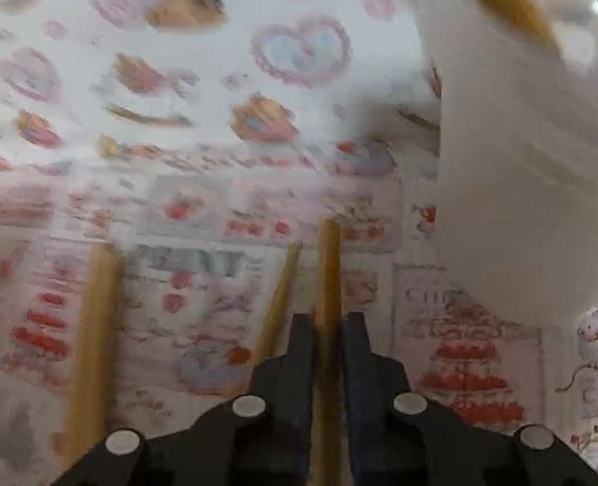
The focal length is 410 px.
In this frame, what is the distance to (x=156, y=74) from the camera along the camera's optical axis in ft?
0.502

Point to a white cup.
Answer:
(584,169)

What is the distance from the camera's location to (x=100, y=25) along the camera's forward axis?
0.426 ft

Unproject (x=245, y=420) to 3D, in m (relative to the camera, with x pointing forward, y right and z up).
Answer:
(0.076, -0.011, -0.035)

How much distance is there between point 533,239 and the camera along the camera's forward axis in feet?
0.269

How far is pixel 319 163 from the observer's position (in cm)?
17.5

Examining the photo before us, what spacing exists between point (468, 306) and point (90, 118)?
0.189m

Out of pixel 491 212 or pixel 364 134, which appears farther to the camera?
pixel 364 134

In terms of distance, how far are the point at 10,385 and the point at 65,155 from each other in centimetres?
12.9

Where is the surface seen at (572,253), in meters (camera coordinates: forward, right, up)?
(0.077, 0.060, -0.003)

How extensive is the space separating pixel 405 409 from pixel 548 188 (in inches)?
2.04

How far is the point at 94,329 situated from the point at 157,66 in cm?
11.0

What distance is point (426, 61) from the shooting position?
13.6 cm

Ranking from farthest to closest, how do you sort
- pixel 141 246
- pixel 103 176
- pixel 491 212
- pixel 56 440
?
1. pixel 103 176
2. pixel 141 246
3. pixel 56 440
4. pixel 491 212

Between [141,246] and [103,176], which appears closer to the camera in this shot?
[141,246]

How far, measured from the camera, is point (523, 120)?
5.6 cm

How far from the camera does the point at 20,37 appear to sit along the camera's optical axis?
0.132 m

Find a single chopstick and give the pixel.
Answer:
(278, 296)

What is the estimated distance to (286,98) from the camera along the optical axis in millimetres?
161
